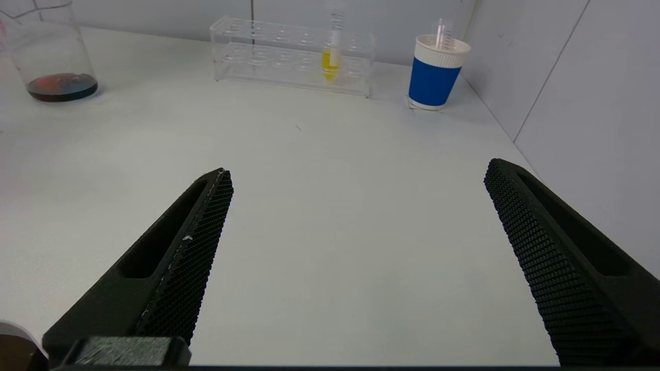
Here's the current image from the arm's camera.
Query: What's the camera's distance to the spot at [204, 209], in cm? Spell it out.
Result: Ten centimetres
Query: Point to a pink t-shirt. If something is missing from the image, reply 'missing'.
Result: missing
Query: Need depth of the spot at [347, 255] from the camera. Measure in cm. Spell it out.
Result: Twenty-seven centimetres
Query: Hey, which is nearer the camera, the spot at [207, 102] or the rack? If something is missing from the image, reply 'missing'.
Result: The spot at [207, 102]
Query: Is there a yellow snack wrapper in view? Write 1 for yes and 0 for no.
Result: 0
